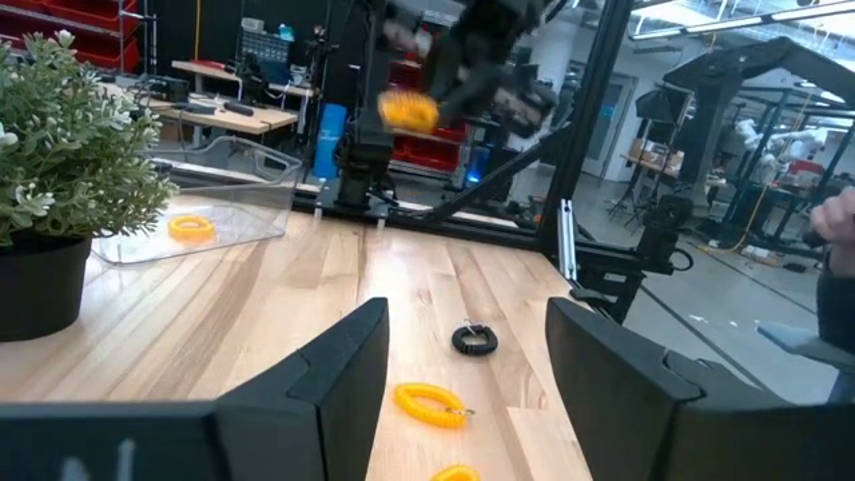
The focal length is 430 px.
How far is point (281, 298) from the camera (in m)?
0.468
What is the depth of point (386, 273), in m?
0.591
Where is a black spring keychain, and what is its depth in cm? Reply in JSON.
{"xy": [473, 329], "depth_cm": 48.0}
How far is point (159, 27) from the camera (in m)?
3.703
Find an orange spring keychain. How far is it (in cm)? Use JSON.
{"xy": [446, 418], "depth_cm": 34.5}
